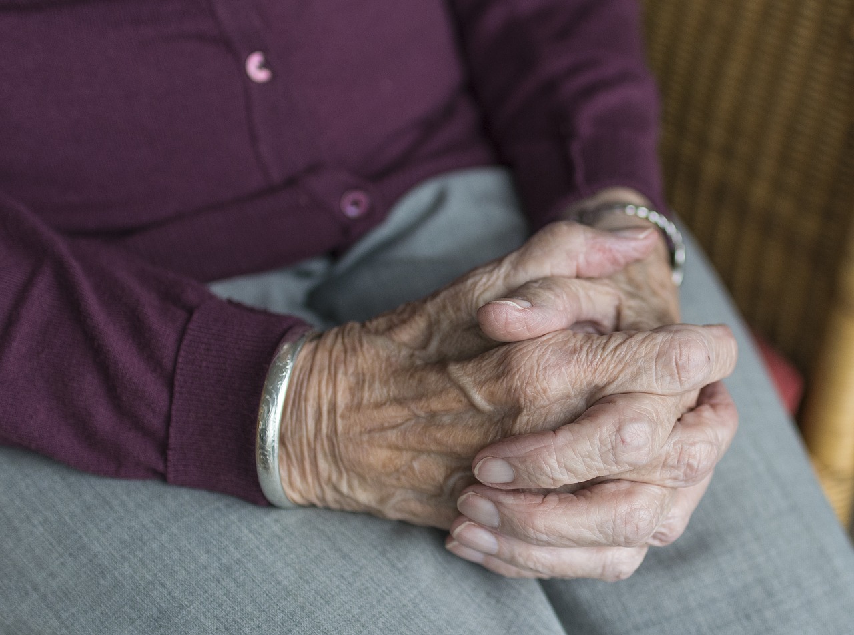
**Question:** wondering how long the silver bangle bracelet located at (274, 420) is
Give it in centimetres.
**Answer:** 5.9cm

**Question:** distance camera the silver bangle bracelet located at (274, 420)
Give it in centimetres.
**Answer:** 39.3cm

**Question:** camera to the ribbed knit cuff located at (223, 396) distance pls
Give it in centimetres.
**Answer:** 39.5cm

